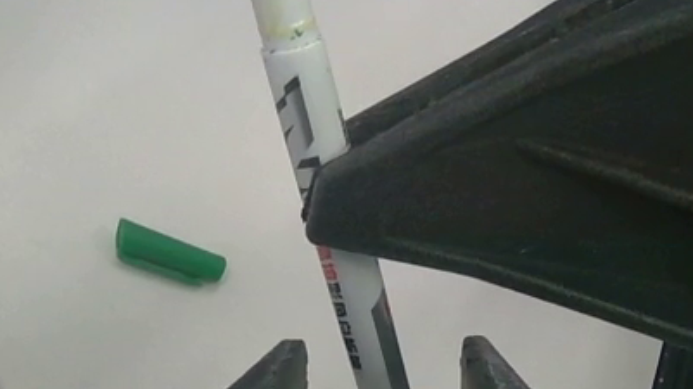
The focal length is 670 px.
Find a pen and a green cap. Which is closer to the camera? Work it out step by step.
Pen: at (294, 52), depth ≈ 9.9 cm
Green cap: at (144, 249), depth ≈ 24.5 cm
Comparison: 9.9 < 24.5
Closer to the camera: pen
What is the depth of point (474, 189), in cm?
10.9
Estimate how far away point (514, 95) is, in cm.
10.1
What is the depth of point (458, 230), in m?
0.112
